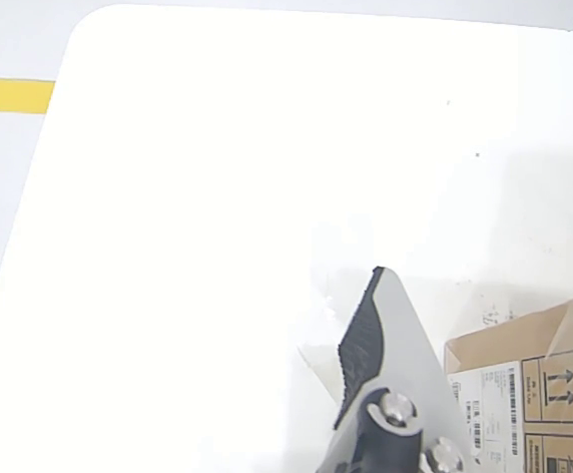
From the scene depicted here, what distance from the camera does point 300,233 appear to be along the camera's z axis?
42.5cm

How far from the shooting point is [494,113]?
0.484m

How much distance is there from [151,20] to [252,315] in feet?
1.048

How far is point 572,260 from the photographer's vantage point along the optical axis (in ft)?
1.463

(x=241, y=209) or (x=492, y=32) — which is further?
(x=492, y=32)

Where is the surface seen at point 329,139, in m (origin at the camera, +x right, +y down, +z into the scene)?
(0.036, -0.086, 0.458)

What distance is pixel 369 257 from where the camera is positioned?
42.6cm

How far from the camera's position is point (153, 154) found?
1.419 ft

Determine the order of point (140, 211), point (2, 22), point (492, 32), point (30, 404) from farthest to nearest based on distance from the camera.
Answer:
point (2, 22)
point (492, 32)
point (140, 211)
point (30, 404)

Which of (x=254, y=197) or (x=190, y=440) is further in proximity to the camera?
(x=254, y=197)

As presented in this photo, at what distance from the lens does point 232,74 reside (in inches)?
18.52

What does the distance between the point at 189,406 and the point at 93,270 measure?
139 mm

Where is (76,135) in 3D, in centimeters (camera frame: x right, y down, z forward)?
(-19.5, -9.9, 43.0)

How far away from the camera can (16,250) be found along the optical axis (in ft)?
1.262

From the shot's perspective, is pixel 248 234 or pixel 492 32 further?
pixel 492 32

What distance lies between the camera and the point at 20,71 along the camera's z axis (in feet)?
3.706

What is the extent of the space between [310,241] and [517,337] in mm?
164

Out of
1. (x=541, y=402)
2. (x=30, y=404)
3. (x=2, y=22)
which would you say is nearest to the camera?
(x=541, y=402)

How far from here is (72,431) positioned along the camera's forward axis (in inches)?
13.53

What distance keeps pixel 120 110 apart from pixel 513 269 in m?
0.359

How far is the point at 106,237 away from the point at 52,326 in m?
0.091

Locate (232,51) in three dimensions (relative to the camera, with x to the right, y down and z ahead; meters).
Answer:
(-0.050, -0.181, 0.479)

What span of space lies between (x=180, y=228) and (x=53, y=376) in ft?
0.540
